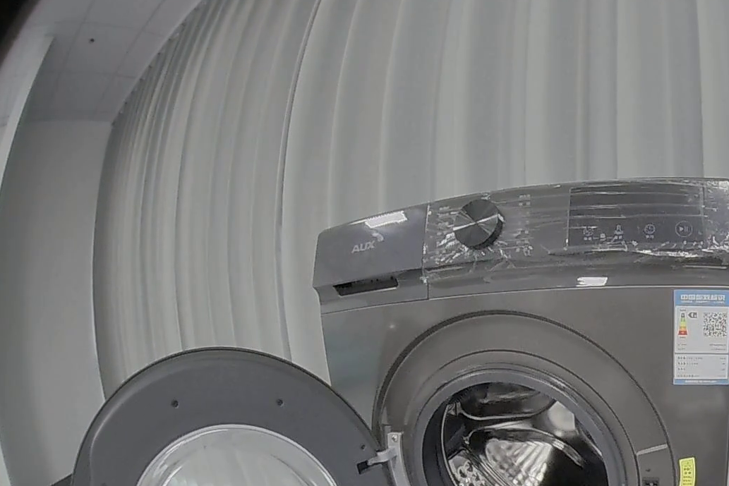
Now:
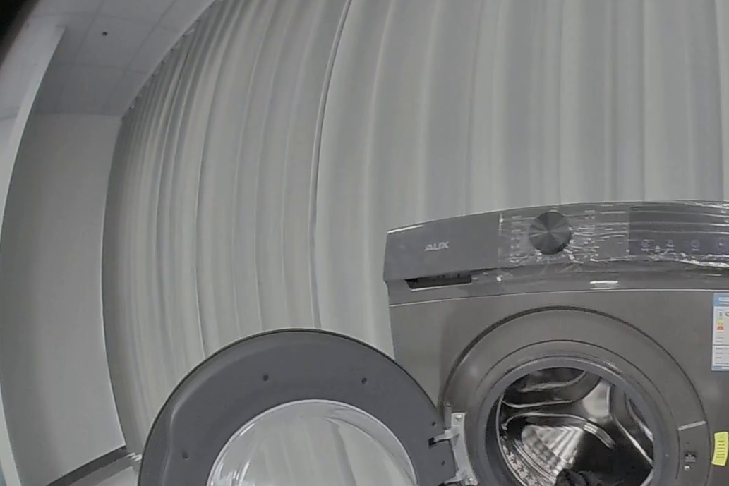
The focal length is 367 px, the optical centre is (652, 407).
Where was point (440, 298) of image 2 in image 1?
[369, 305]
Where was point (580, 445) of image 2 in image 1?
[549, 461]
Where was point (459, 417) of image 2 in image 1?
[395, 438]
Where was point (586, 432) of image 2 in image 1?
[554, 447]
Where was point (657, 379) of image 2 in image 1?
[608, 395]
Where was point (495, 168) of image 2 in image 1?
[457, 161]
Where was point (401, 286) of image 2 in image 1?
[331, 293]
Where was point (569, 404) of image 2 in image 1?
[533, 417]
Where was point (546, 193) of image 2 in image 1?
[512, 186]
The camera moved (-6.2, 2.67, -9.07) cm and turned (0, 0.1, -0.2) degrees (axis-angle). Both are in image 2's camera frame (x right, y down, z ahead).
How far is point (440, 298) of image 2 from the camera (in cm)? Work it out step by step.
In image 1: (369, 305)
Lens distortion: too large to triangulate
Depth ≈ 50.7 cm
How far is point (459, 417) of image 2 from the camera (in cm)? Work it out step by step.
In image 1: (395, 438)
Lens distortion: too large to triangulate
Depth ≈ 57.0 cm
